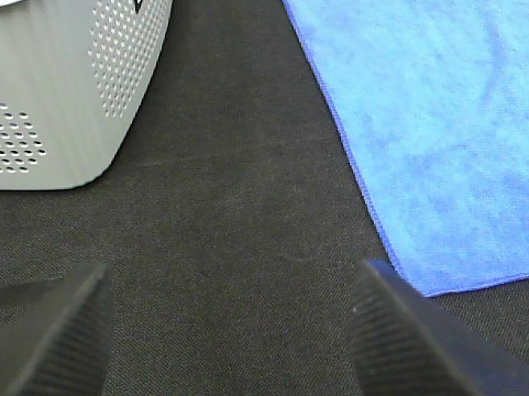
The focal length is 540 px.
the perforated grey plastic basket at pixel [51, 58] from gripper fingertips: 27 centimeters
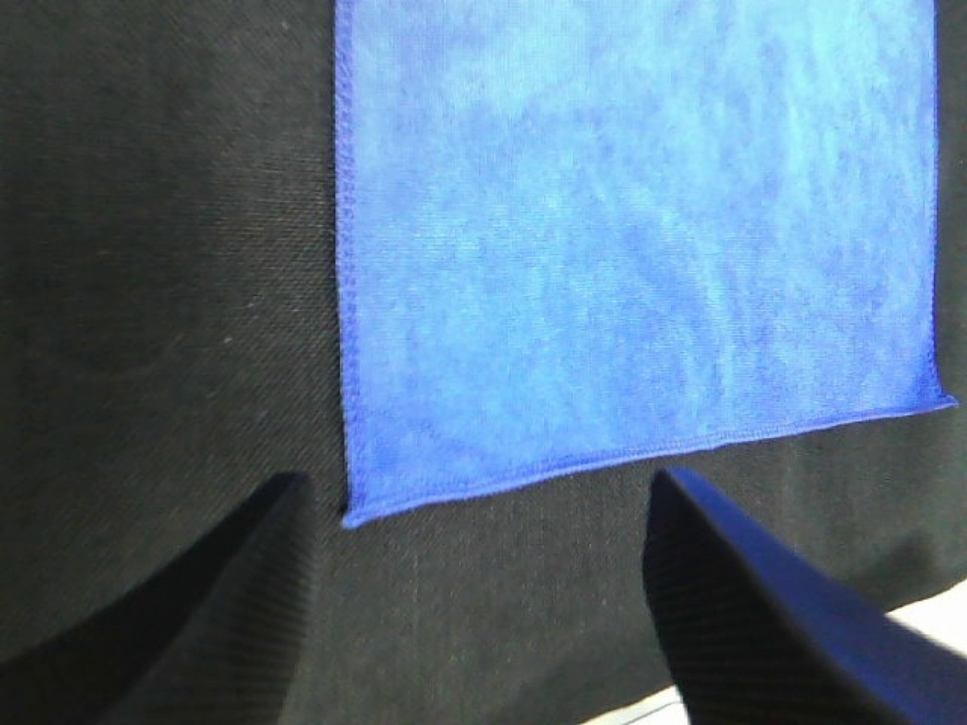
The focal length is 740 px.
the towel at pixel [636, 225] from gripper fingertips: 19 centimeters
